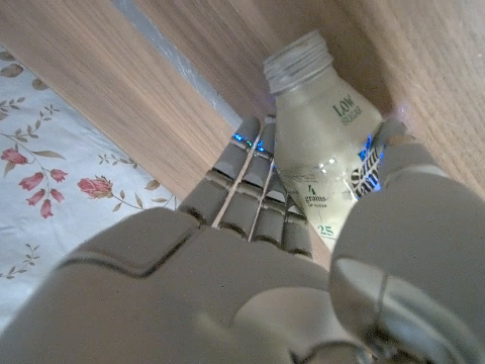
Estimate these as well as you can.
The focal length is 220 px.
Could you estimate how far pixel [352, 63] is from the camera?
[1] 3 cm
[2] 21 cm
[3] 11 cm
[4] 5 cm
3

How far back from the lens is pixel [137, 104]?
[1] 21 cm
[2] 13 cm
1

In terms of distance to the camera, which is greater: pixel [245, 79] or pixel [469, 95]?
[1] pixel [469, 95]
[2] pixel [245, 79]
2

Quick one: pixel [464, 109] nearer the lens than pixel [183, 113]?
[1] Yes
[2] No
1

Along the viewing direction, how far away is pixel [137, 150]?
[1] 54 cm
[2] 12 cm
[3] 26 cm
3

